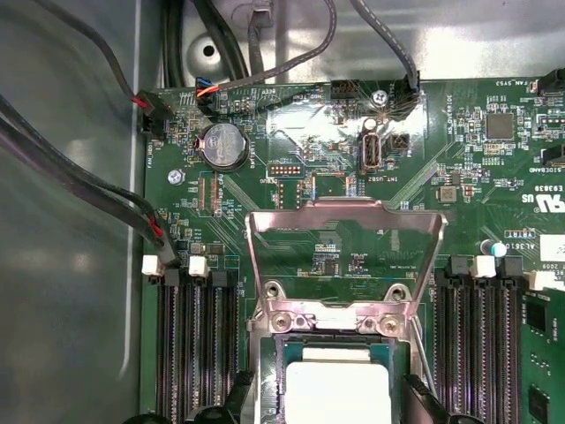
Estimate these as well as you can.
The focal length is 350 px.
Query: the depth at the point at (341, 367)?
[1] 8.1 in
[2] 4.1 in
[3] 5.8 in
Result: [3]
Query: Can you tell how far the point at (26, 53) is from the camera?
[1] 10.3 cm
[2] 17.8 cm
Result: [1]
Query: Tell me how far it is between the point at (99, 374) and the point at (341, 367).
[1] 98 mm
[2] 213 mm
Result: [1]
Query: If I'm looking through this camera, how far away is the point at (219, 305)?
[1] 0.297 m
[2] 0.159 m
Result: [2]
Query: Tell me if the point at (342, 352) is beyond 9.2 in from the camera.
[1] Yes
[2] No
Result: [2]
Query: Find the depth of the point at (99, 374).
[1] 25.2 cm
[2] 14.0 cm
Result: [2]
